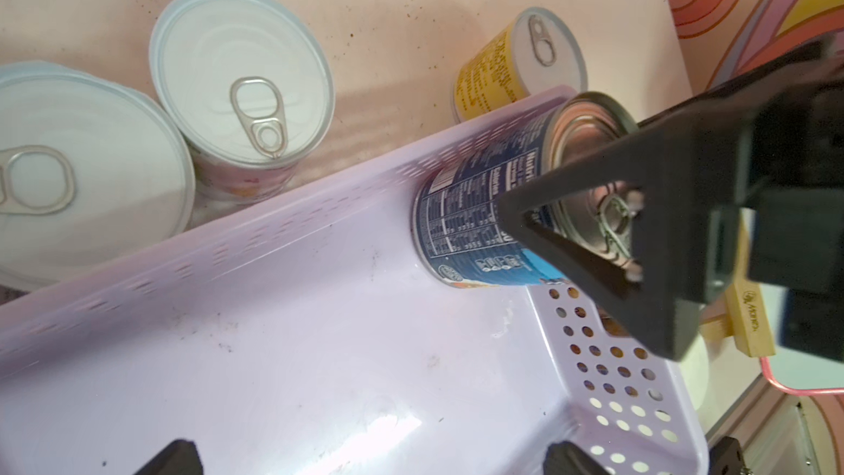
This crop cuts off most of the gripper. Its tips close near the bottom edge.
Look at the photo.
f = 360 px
The yellow-labelled tin near [496, 71] lies roughly 24 cm from the fingertips.
